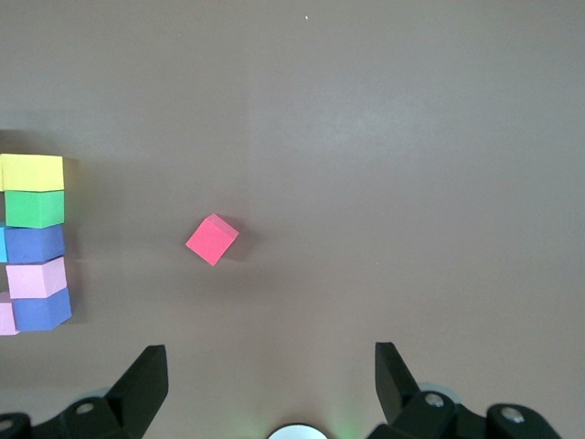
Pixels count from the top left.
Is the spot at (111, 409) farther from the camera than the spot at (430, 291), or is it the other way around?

the spot at (430, 291)

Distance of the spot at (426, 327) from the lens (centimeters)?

about 68.3 cm

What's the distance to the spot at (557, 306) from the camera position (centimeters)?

about 67.4 cm

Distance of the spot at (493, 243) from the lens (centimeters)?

about 65.7 cm

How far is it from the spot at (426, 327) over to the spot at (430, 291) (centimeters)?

about 7.4 cm

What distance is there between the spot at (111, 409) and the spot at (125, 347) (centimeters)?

about 67.8 cm

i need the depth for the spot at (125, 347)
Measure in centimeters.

about 69.2 cm

